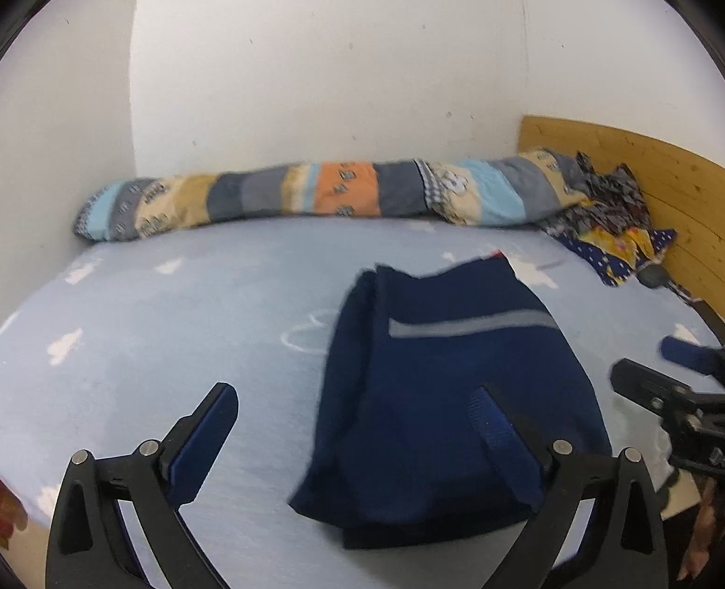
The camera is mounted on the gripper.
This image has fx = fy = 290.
camera-to-pixel (453, 305) distance ... 325 mm
camera-to-pixel (213, 169) distance ... 1121 mm
camera-to-pixel (388, 208) distance ... 732 mm
camera-to-pixel (333, 529) distance ... 160 mm
camera-to-pixel (199, 369) distance ... 290 mm
camera-to-pixel (518, 404) distance ... 209 mm
